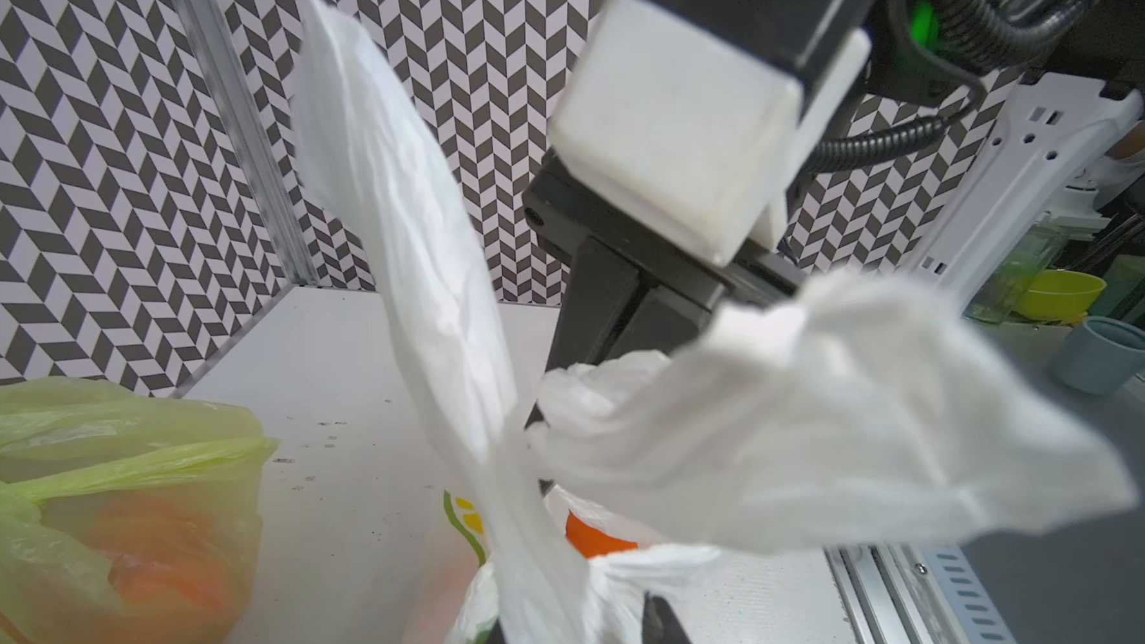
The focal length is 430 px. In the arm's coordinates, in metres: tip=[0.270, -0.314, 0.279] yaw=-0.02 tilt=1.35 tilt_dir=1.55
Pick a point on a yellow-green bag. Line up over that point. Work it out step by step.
Yellow-green bag: at (75, 485)
Going straight down, the gripper lands: below the image
Offset right in the image ≈ -0.277 m
Offset up in the image ≈ 0.105 m
Image right, in the arm's axes = (cos(yaw), sin(yaw)) = (cos(-0.02), sin(-0.02)) = (1.000, -0.020)
Image up, in the arm's axes = (-sin(yaw), cos(yaw)) = (0.020, 1.000)
Move = offset right × image right + offset up × image up = -0.277 × (1.000, -0.020) + 0.105 × (0.020, 1.000) = (-0.275, 0.111) m
Goal = tip + move = (0.270, -0.314) + (-0.275, 0.111) = (-0.005, -0.203) m
Length of the move = √((-0.275)² + 0.111²) = 0.297 m
Lined up before moving (within 0.02 m)? 0.297 ≥ 0.02, so no
